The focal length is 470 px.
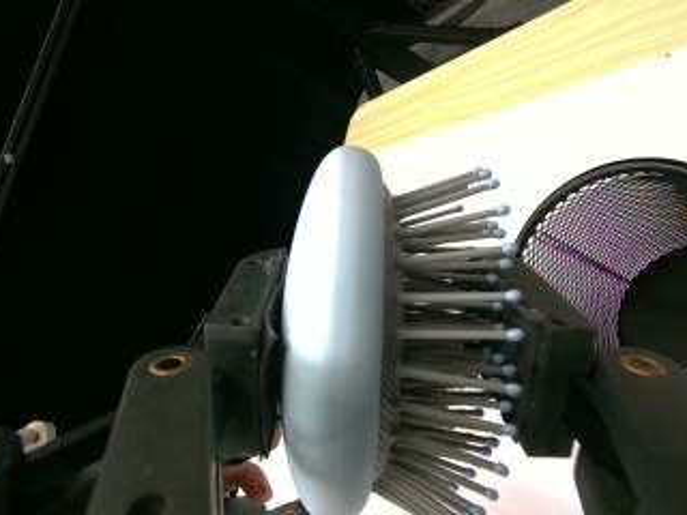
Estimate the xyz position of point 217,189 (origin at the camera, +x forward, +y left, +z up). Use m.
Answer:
(1.258, 0.341, 0.183)

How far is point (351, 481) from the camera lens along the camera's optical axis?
78mm

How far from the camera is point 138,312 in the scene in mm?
1159

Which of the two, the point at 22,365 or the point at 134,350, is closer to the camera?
the point at 22,365

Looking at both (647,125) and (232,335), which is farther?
(647,125)

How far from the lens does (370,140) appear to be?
1.901ft

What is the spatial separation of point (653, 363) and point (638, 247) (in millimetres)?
190

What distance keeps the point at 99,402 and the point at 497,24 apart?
4.994 feet

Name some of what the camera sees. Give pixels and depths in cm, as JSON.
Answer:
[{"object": "bristles", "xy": [451, 322], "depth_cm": 8.7}]

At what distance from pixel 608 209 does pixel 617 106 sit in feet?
0.442

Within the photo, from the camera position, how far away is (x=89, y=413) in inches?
43.75

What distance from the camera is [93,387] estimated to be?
1.112 m

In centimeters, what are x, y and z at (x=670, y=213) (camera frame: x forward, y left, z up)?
(20.4, -14.3, 1.9)

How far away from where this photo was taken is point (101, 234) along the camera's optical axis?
1092 mm

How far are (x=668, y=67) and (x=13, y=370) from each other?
1230 mm

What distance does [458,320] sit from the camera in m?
0.088

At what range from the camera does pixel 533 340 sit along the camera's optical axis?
0.249 feet
